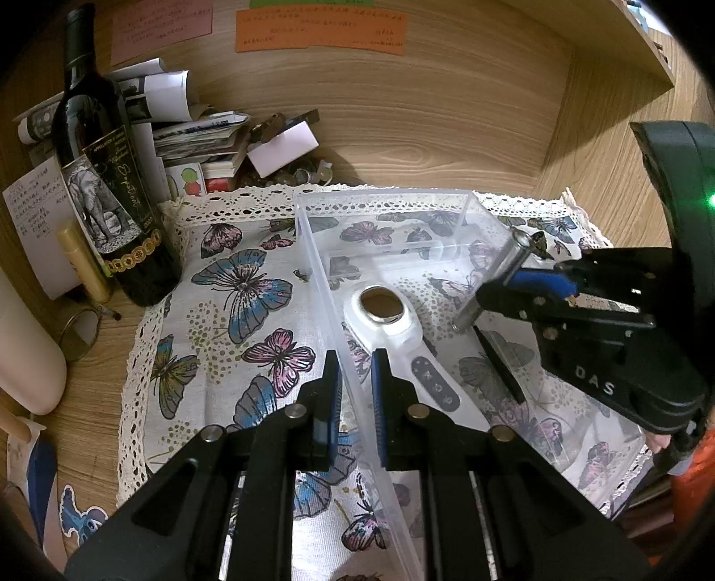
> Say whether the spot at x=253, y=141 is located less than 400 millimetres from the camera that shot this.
Yes
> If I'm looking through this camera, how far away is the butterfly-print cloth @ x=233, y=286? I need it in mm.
221 millimetres
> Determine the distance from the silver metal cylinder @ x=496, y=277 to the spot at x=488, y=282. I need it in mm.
6 millimetres
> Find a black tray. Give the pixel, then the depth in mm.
This photo doesn't show any black tray.
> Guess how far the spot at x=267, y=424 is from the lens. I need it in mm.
70 millimetres
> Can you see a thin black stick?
Yes
